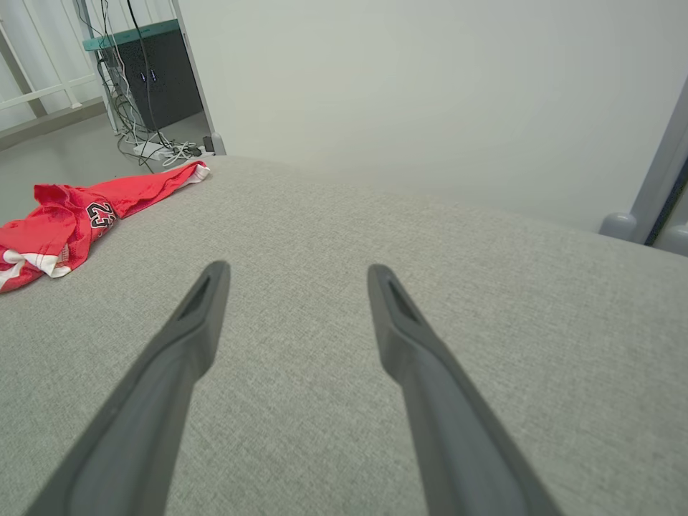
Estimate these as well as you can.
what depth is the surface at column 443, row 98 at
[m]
around 0.595 meters
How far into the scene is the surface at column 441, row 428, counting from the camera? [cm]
around 6.4 centimeters
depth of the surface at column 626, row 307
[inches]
around 9.6 inches
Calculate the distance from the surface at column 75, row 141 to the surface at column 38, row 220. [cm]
around 199.4 centimeters
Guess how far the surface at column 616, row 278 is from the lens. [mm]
around 271 millimeters
